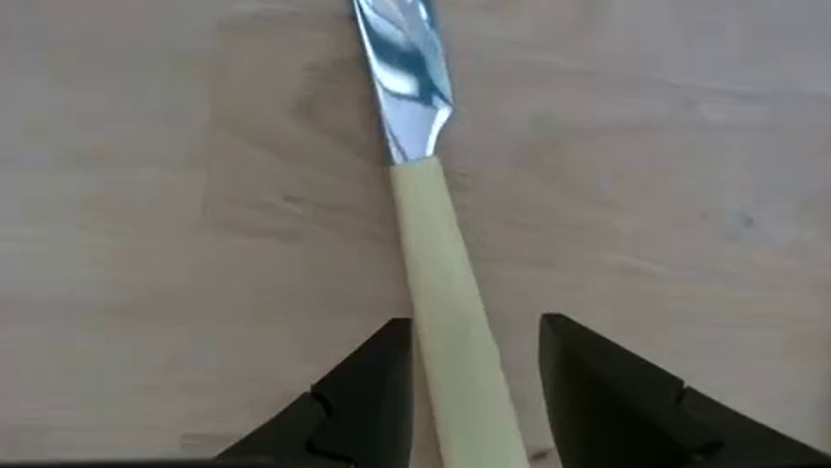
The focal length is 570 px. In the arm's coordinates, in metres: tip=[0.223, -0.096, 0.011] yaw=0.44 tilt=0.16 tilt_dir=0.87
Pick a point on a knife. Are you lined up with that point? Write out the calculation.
Knife: pixel (424, 193)
Where the gripper would land: (455, 303)
Gap right in the picture ≈ -0.007 m
Gap up in the picture ≈ 0.023 m
Picture right, in the arm's axes = (cos(yaw), sin(yaw)) = (cos(0.44), sin(0.44)) = (0.905, 0.426)
Picture up, in the arm's axes = (-sin(yaw), cos(yaw)) = (-0.426, 0.905)
Move = gap right · picture right + gap up · picture up = -0.007 · (0.905, 0.426) + 0.023 · (-0.426, 0.905) = (-0.016, 0.018) m
Goal = tip + move = (0.223, -0.096) + (-0.016, 0.018) = (0.207, -0.078) m
Distance to move = √((-0.016)² + 0.018²) = 0.024 m
Lined up (within 0.02 m)? 0.024 ≥ 0.02, so no
